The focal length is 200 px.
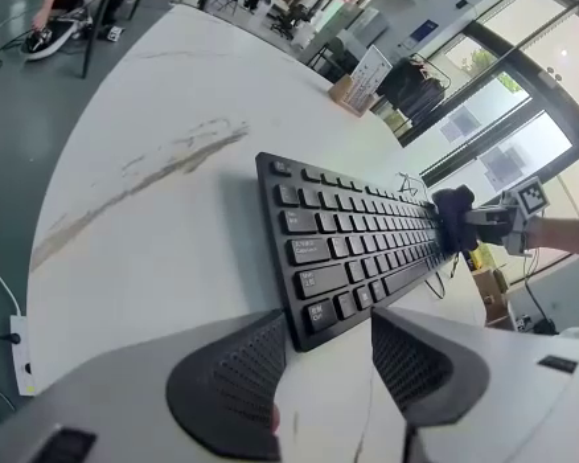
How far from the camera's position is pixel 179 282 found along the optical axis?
0.10 metres

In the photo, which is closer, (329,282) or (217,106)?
(329,282)

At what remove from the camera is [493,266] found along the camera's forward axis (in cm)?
165.6

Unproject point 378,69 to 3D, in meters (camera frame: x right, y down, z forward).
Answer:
(0.186, -0.360, 0.329)

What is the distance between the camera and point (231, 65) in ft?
0.69

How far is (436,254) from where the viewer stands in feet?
0.85

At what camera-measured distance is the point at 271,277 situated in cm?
12.4

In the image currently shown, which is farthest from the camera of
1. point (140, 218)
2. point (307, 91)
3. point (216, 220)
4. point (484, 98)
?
point (484, 98)

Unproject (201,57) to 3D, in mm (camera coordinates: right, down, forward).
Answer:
(-114, -202, 184)

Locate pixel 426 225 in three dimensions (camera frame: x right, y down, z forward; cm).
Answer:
(21.9, -0.6, 27.4)

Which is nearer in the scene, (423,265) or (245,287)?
(245,287)

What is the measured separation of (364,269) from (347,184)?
6.2 centimetres

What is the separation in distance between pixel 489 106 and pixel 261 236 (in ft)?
11.31

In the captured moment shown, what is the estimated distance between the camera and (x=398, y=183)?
0.35 meters

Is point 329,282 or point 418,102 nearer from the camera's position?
point 329,282

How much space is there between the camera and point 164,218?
0.342 ft

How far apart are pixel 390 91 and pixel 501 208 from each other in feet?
10.12

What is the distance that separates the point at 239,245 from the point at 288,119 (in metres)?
0.18

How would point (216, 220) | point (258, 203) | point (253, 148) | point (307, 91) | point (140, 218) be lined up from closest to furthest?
point (140, 218), point (216, 220), point (258, 203), point (253, 148), point (307, 91)

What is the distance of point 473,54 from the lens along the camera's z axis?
155.1cm

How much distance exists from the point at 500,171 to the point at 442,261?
2778 mm

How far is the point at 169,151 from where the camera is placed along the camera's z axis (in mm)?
121

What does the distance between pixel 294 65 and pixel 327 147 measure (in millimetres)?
264
